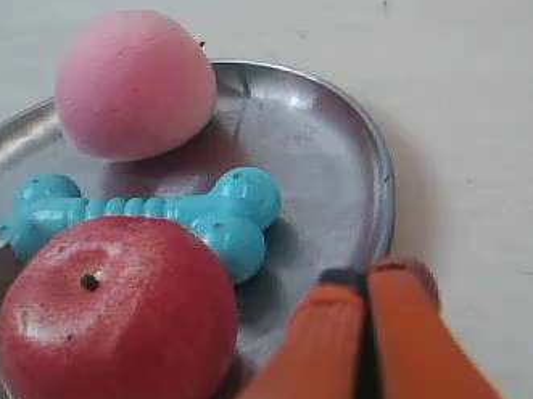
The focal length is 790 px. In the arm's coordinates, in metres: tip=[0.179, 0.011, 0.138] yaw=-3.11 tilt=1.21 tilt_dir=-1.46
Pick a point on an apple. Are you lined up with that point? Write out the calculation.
Apple: at (118, 329)
Spot straight below the gripper: below the picture
Error right in the picture ≈ -0.095 m
Error up in the picture ≈ 0.070 m
Picture right, in the arm's axes = (cos(yaw), sin(yaw)) = (cos(-3.11), sin(-3.11)) = (-1.000, -0.032)
Picture up, in the arm's axes = (-sin(yaw), cos(yaw)) = (0.032, -1.000)
Move = error right × picture right + error up × picture up = -0.095 × (-1.000, -0.032) + 0.070 × (0.032, -1.000) = (0.097, -0.067) m
Target = tip + move = (0.179, 0.011) + (0.097, -0.067) = (0.276, -0.056) m
Length of the move = √(0.097² + (-0.067)²) = 0.118 m
Lined up (within 0.02 m)? 0.118 ≥ 0.02, so no
